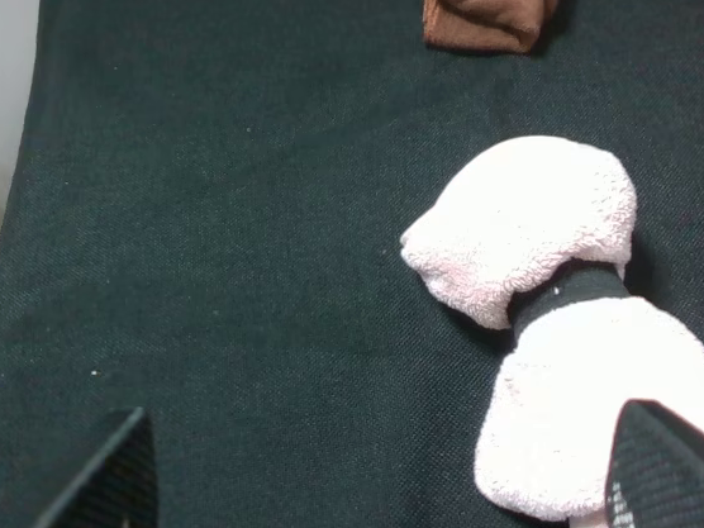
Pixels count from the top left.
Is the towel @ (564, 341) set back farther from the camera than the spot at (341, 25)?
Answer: nope
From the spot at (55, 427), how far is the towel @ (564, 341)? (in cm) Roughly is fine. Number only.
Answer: 25
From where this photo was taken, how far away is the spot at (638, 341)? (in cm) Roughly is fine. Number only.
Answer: 29
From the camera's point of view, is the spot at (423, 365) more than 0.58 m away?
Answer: nope
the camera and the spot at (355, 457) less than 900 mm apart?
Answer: yep
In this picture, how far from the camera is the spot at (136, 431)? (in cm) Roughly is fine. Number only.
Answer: 11
